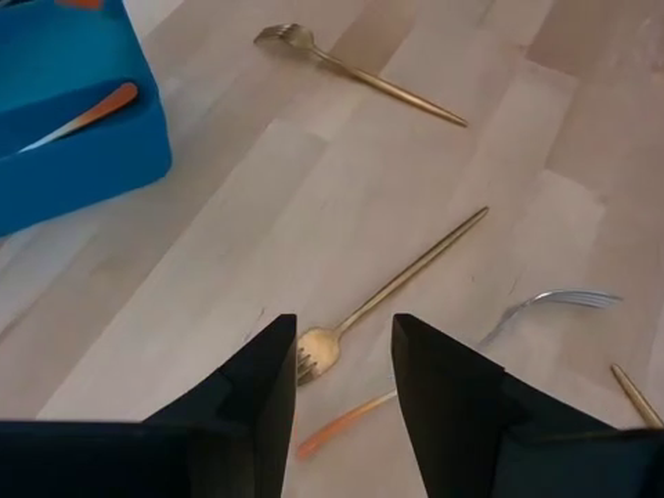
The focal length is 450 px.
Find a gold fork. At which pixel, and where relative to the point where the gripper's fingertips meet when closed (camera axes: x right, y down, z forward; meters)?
(388, 293), offset (0.031, 0.007, 0.164)

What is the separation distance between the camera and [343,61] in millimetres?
360

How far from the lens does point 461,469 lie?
0.071 m

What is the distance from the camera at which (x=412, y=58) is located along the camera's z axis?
366mm

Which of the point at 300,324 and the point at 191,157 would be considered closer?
the point at 300,324

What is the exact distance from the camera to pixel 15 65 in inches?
12.24

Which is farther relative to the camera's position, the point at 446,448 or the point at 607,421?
the point at 607,421

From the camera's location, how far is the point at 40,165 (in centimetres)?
24.3

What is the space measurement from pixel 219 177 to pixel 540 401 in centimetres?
27.1

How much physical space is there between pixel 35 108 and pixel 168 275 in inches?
7.13

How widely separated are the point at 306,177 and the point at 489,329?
0.498 feet

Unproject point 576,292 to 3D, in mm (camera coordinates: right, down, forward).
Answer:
(148, 27, 281)

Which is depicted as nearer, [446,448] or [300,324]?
[446,448]

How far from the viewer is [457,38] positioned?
380 millimetres

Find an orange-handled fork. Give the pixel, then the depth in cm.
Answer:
[519,309], 27.5 cm

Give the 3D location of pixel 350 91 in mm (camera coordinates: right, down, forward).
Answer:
(14, -120, 346)

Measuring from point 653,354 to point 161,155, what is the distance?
12.60 inches

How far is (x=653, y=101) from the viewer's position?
359mm

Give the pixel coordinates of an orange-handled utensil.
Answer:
(80,122)

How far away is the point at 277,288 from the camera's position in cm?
27.1
